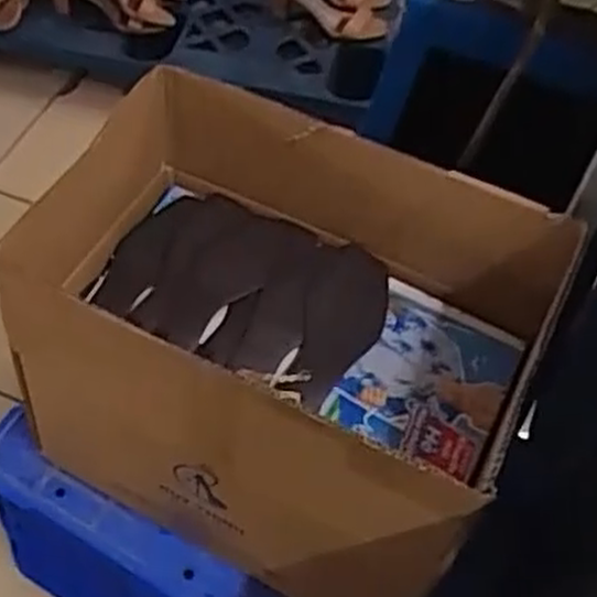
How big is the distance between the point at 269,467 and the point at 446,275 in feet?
0.991

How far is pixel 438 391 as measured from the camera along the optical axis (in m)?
0.849

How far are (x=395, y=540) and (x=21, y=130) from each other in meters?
1.315

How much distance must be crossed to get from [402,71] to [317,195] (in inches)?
11.05

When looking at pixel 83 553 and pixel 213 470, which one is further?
pixel 83 553

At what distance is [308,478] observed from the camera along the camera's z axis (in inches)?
27.38

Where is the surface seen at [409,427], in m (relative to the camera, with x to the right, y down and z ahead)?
(0.104, 0.125, 0.830)

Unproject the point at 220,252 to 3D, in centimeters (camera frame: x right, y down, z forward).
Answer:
(-8.5, -4.9, 92.1)

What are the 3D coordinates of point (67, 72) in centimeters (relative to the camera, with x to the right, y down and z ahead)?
(-48.4, -47.5, 175.7)

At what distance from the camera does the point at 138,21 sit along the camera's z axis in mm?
1765

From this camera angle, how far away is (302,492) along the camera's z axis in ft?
2.360

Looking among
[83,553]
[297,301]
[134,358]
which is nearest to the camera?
[134,358]

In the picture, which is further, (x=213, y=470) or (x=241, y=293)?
(x=241, y=293)

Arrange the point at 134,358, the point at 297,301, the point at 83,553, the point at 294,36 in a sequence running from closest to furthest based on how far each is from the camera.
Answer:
the point at 134,358, the point at 297,301, the point at 83,553, the point at 294,36

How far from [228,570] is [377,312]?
1.051 ft

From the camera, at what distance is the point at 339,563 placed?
792mm

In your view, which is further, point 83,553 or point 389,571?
point 83,553

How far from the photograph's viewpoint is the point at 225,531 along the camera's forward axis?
85.2 cm

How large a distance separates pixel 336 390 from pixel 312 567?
17.4 centimetres

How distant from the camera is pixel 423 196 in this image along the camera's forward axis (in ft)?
2.722

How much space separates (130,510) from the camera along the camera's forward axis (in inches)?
36.64

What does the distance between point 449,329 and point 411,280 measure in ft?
0.214

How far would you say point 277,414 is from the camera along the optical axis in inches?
25.25
